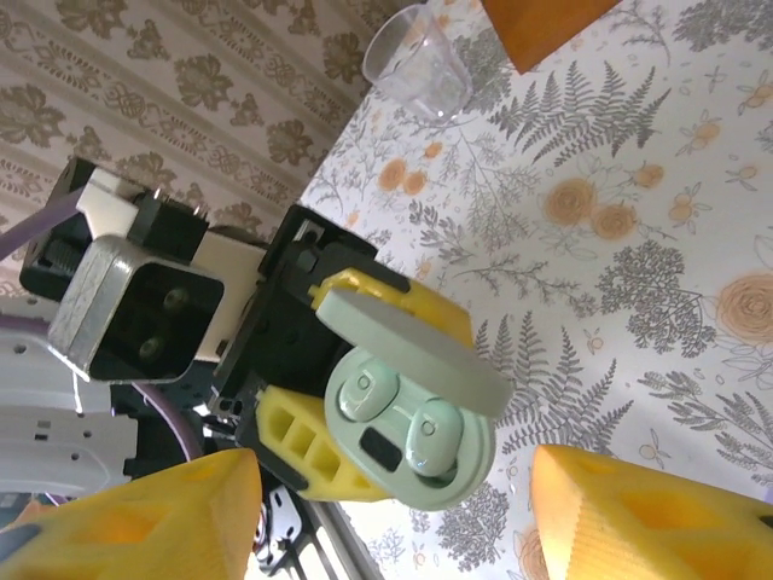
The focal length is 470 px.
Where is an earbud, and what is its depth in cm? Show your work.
Location: (436, 429)
Edge pixels: (408, 431), (459, 444)
Size in the image = √((459 - 408)² + (444 - 431)²) = 53 px
Real size ≈ 1.6 cm
Distance from the camera = focal length · real size / size in the image = 470 · 1.6 / 53 = 14.2 cm
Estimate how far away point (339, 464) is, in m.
0.16
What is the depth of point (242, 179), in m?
0.67
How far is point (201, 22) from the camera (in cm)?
55.6
